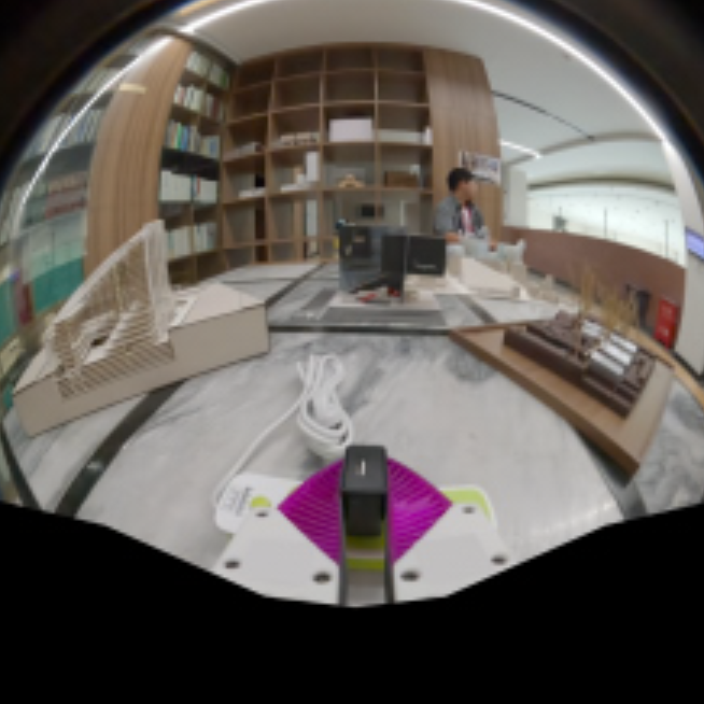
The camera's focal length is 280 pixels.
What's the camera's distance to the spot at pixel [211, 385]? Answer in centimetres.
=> From the lens, the spot at pixel [211, 385] is about 38.1 centimetres away.
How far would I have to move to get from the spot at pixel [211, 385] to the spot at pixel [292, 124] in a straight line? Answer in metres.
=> Going straight from the spot at pixel [211, 385] to the spot at pixel [292, 124] covers 3.381 metres.
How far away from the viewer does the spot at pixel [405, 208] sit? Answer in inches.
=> The estimated depth of the spot at pixel [405, 208] from the camera is 254.4 inches.
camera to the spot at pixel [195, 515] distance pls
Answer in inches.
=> The camera sees the spot at pixel [195, 515] at a depth of 7.2 inches.
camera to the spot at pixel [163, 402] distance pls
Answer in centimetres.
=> Seen from the camera, the spot at pixel [163, 402] lies at a depth of 33.5 centimetres.
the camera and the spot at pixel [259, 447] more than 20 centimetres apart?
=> Yes
